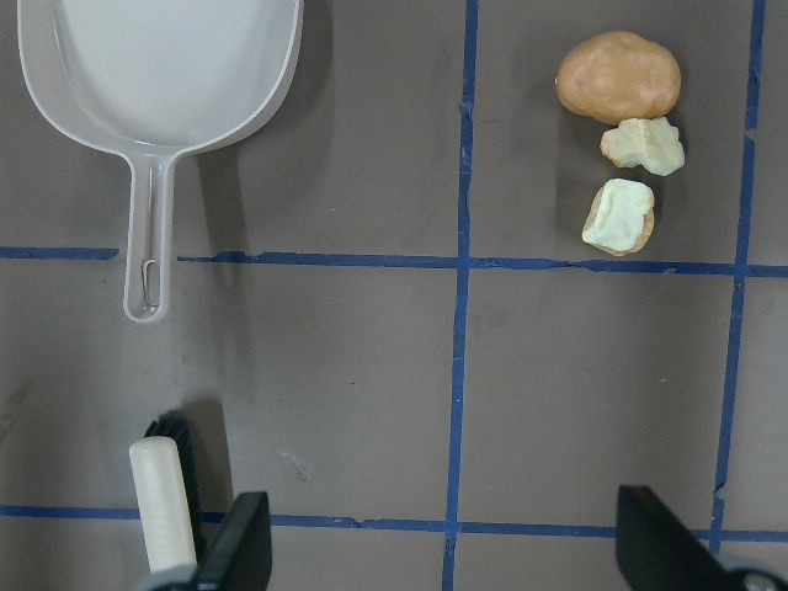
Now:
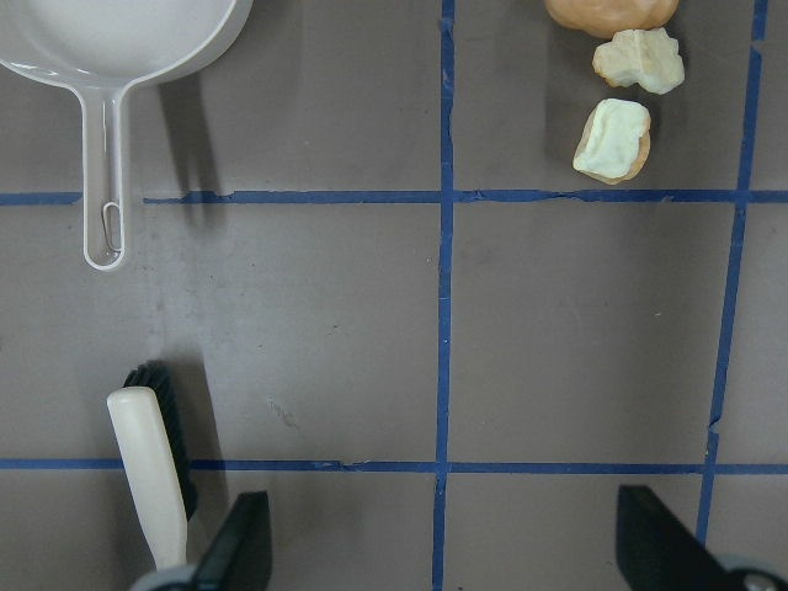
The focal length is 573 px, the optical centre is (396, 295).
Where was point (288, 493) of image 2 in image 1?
[298, 549]
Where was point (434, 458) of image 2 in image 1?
[444, 517]
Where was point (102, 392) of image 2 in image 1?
[122, 441]
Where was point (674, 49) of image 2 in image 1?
[674, 136]
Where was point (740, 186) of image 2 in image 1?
[738, 261]
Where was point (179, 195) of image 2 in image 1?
[210, 254]
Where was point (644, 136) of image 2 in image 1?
[648, 213]
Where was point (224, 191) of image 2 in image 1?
[254, 252]
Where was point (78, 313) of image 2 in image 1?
[105, 363]
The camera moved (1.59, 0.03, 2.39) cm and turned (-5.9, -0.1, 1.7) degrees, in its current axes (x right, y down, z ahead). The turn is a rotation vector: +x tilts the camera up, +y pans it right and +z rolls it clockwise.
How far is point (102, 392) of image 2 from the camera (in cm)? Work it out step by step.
Same point in image 1: (122, 441)
Lens distortion: small
With the camera's turn undone = (122, 441) rotated by (5.9, 0.1, -1.7) degrees = (132, 387)
Parallax in x = 132 - 102 = 30 px
Pixels from centre = 132 - 396 = -264 px
Depth = (focal length * move right - pixels from centre * move ahead) / parallax = (573 * 1.59 - (-264) * 2.39) / 30 = (911.07 - (-630.96)) / 30 = 1542.03 / 30 = 51.4 cm
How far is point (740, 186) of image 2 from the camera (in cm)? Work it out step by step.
Same point in image 1: (738, 261)
Lens distortion: small
With the camera's turn undone = (738, 261) rotated by (5.9, 0.1, -1.7) degrees = (742, 191)
Parallax in y = 191 - 186 = 5 px, too small to triangulate
Depth ≈ 45.7 cm
